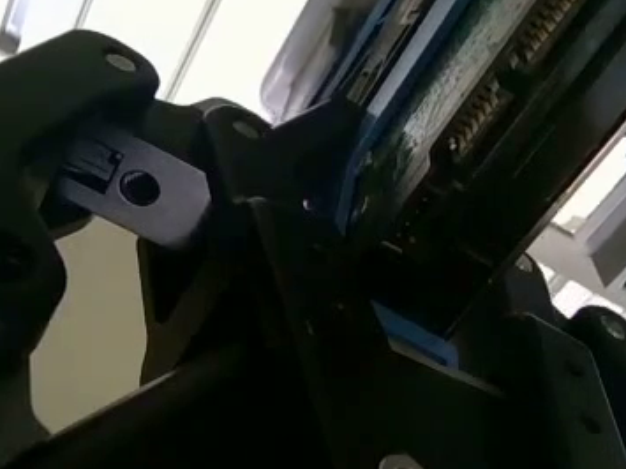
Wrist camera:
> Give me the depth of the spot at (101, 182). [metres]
0.11 metres
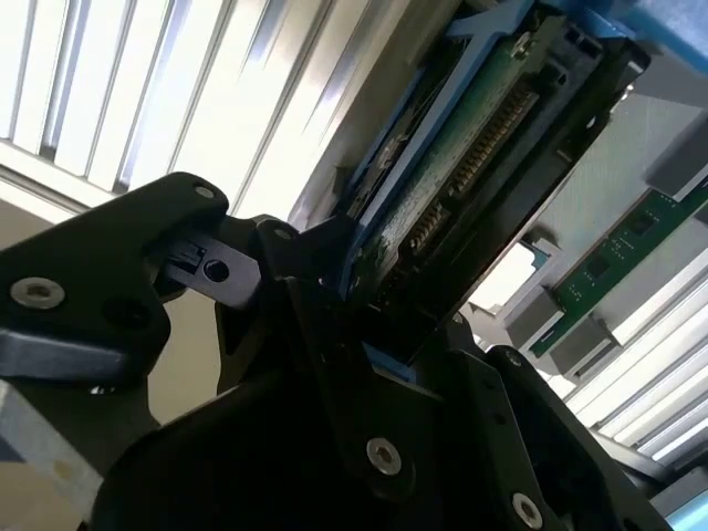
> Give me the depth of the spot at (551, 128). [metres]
0.09 metres
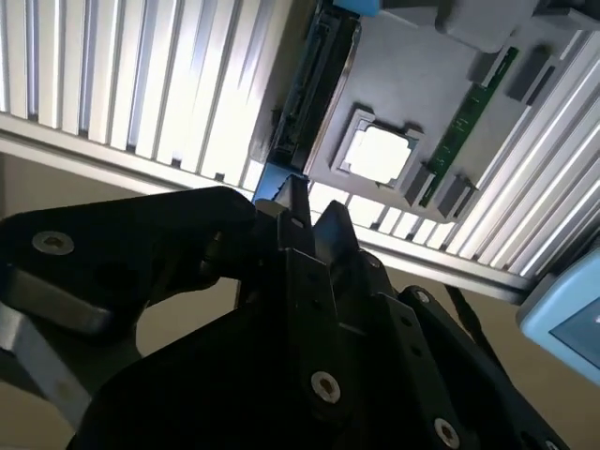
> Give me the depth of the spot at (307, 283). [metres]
0.09 metres
